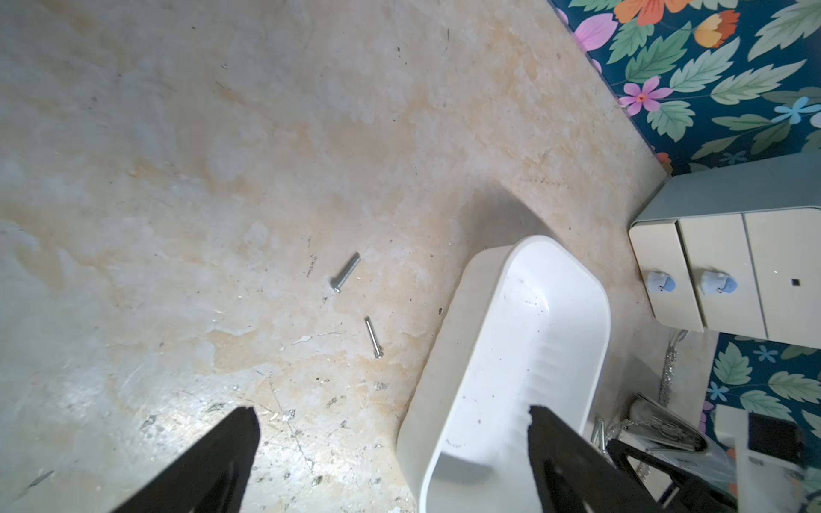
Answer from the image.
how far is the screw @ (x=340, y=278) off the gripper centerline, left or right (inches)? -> Probably 1.9 inches to the left.
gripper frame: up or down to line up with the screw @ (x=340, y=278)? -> It's down in the gripper's frame.
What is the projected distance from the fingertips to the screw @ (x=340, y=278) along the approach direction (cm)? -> That'd be 13.9 centimeters.
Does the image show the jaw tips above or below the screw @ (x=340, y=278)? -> In the image, the jaw tips are below the screw @ (x=340, y=278).
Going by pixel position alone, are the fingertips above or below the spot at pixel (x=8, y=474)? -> In the camera image, the fingertips are above the spot at pixel (x=8, y=474).
